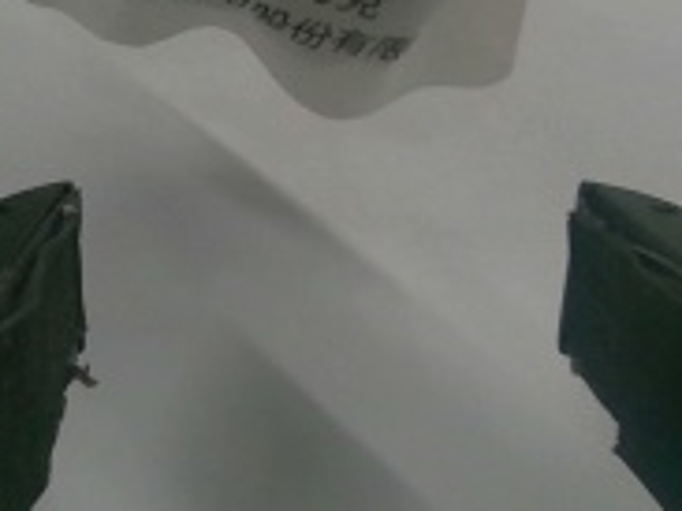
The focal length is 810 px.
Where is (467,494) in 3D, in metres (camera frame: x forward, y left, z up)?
(0.137, -0.020, -0.038)

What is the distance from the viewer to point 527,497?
0.139 meters

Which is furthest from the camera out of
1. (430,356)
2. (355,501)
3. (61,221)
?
(430,356)

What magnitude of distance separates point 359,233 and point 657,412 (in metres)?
0.088

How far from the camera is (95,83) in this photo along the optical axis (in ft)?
0.584

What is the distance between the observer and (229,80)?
18.8 centimetres

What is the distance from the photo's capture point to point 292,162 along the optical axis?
0.175 meters

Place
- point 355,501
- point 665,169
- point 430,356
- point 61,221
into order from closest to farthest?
point 61,221, point 355,501, point 430,356, point 665,169

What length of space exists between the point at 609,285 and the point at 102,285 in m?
0.091

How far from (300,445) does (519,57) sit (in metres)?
0.128

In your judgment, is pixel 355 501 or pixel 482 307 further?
pixel 482 307

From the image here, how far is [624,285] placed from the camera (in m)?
0.089

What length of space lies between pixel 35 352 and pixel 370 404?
3.01 inches

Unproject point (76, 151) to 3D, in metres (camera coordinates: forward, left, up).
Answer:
(0.164, 0.056, 0.022)

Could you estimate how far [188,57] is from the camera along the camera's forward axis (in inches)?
7.48

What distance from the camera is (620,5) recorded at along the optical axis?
0.799 feet

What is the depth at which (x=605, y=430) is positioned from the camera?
0.150 meters

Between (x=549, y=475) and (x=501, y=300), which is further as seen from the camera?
(x=501, y=300)

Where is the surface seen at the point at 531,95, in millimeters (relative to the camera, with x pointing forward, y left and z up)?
(207, -47, 41)

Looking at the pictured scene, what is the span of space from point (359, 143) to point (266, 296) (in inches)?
1.92

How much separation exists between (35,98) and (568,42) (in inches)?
5.59

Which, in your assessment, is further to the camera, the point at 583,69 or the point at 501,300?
the point at 583,69

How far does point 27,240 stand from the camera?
0.080m
